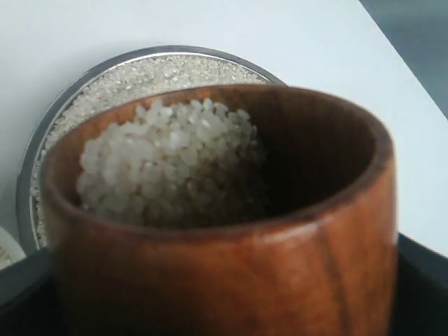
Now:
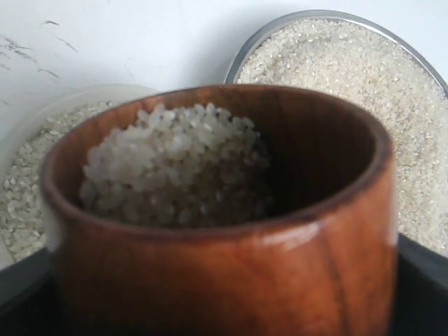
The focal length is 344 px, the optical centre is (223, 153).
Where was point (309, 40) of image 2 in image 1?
[128, 87]
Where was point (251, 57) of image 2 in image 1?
[58, 121]
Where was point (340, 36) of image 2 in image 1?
[166, 74]
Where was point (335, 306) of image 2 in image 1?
moved
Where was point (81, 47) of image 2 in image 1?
out of view
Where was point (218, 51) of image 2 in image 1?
[39, 115]
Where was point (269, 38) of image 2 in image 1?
[81, 95]
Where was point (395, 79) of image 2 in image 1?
hidden
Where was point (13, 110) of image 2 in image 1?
out of view
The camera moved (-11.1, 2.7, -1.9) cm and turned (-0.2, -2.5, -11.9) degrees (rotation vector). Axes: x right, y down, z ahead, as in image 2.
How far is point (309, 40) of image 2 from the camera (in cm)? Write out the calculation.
In image 1: (128, 87)
Lens distortion: small
Corrected for the turn = (128, 87) rotated by (0.2, 2.5, 11.9) degrees = (159, 70)
Shift in x = 159 − 309 = -150 px
Pixels from centre = 159 − 223 = -64 px
Depth = (focal length × move right − pixels from centre × move ahead) ÷ shift = (344 × (-11.1) − (-64) × (-1.9)) ÷ (-150) = (-3818.4 − 121.6) ÷ (-150) = -3940 ÷ (-150) = 26.3 cm
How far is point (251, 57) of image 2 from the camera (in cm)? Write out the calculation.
In image 1: (58, 121)
Lens distortion: small
Corrected for the turn = (58, 121) rotated by (0.2, 2.5, 11.9) degrees = (86, 89)
Shift in x = 86 − 251 = -165 px
Pixels from centre = 86 − 223 = -137 px
Depth = (focal length × move right − pixels from centre × move ahead) ÷ shift = (344 × (-11.1) − (-137) × (-1.9)) ÷ (-165) = (-3818.4 − 260.3) ÷ (-165) = -4078.7 ÷ (-165) = 24.7 cm
